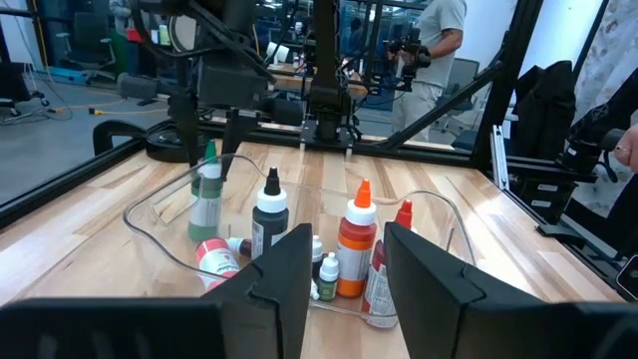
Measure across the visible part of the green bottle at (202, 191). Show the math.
Real size ≈ 3.5 cm
Edges: (192, 191), (221, 193)
Size in pixels = √((221 − 192)² + (193 − 191)²) = 29 px
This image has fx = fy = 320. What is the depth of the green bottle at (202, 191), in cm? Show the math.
Depth = focal length × real size / size in pixels = 320 × 3.5 / 29 = 38.6 cm
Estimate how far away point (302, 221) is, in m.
0.457
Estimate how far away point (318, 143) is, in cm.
74.0
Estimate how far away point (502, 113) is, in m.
0.732
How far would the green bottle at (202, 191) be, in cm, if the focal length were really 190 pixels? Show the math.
Depth = focal length × real size / size in pixels = 190 × 3.5 / 29 = 22.9 cm
